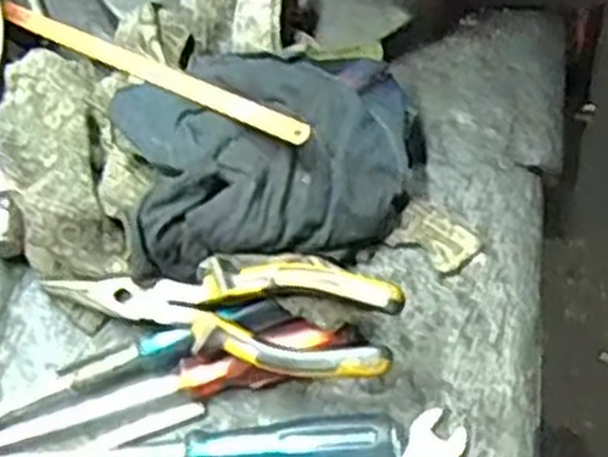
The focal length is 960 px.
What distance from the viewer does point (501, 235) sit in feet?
1.750

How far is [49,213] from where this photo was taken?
0.495 m

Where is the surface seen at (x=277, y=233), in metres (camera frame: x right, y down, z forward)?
(-0.014, 0.002, 0.494)

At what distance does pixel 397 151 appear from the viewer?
519 mm

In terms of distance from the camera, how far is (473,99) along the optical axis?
569 millimetres

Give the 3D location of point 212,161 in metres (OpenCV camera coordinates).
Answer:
(-0.047, -0.035, 0.495)

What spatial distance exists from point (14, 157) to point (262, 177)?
13.3cm

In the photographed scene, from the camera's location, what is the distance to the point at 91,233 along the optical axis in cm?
50.0

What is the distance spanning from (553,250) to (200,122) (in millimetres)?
1027

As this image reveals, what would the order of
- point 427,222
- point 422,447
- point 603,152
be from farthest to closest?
point 603,152 → point 427,222 → point 422,447

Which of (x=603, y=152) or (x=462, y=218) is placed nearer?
(x=462, y=218)

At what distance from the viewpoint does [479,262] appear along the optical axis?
52.5 cm

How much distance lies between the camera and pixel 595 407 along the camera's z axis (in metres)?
1.312

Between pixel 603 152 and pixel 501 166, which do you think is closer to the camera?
pixel 501 166

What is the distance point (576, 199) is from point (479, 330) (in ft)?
3.302

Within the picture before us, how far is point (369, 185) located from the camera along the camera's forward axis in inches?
20.09

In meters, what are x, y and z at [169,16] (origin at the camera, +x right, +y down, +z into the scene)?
(-0.076, -0.120, 0.544)

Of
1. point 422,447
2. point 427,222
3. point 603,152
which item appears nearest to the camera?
point 422,447

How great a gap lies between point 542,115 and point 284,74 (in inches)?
6.28

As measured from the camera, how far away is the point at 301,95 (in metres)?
0.519

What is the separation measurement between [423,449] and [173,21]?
0.268 m

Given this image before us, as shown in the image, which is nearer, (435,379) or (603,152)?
(435,379)

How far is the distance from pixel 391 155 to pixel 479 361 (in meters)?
0.118
